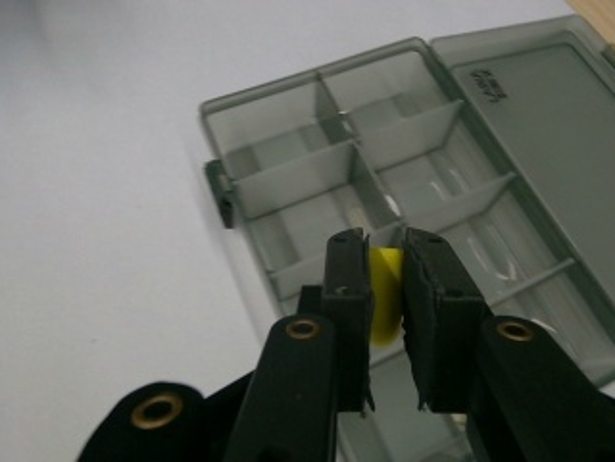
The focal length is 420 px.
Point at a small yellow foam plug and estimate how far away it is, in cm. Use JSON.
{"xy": [385, 256], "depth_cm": 9.4}
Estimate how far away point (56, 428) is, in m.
0.189
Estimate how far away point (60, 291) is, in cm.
21.3
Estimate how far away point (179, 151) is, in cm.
24.8
